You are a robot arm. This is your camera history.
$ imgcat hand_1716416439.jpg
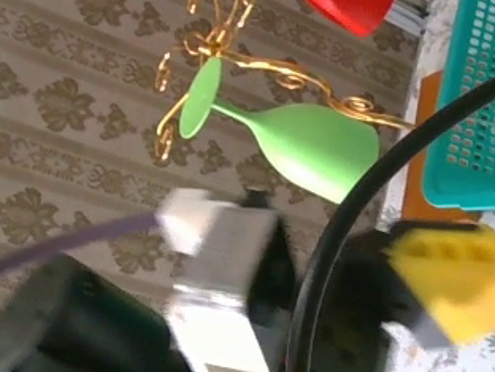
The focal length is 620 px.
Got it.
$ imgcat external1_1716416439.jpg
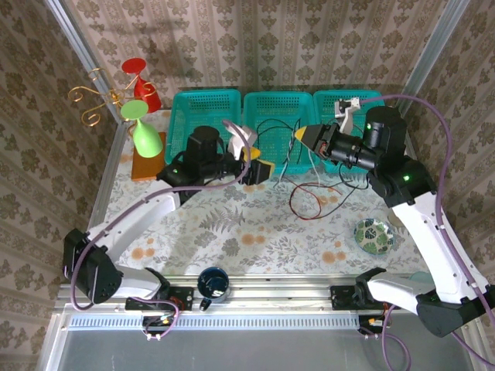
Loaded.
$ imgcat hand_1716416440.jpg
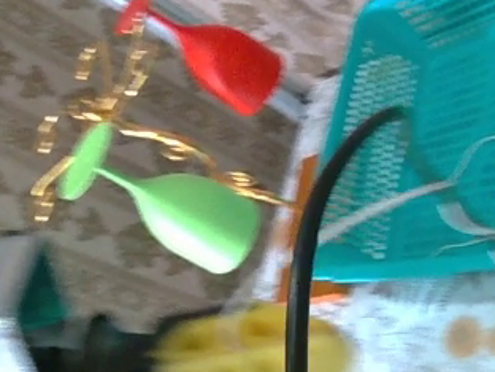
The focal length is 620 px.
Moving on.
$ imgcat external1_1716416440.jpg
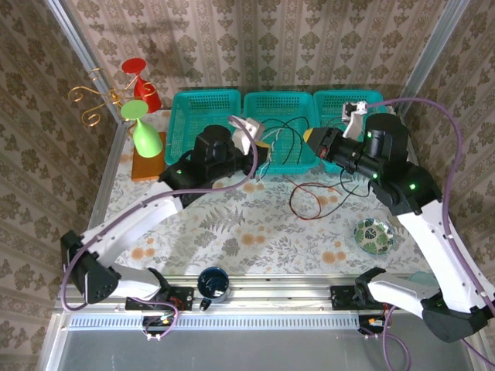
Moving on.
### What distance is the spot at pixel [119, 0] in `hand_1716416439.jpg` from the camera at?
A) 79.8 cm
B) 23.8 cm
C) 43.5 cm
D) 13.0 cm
A

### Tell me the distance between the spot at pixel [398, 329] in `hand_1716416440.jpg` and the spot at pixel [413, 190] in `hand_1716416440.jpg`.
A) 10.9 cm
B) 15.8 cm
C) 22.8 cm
B

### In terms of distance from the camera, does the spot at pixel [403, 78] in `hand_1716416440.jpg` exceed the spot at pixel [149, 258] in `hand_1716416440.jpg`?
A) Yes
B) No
B

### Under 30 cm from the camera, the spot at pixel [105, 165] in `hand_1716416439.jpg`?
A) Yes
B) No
B

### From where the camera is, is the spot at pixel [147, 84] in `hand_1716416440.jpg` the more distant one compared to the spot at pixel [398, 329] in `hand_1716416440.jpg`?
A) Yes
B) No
A

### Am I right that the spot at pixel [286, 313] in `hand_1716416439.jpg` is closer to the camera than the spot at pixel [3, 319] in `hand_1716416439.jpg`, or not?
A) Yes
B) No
A

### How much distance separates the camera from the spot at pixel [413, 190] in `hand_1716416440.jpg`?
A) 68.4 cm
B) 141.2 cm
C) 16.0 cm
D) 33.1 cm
A

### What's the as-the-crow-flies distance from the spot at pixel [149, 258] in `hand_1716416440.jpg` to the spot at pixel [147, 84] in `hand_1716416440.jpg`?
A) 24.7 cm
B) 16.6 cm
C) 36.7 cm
A

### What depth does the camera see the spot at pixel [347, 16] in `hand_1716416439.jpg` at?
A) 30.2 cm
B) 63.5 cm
B

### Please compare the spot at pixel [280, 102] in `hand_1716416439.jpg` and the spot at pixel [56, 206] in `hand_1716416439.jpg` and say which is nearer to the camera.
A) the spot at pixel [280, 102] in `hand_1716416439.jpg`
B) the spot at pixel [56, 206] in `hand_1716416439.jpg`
B

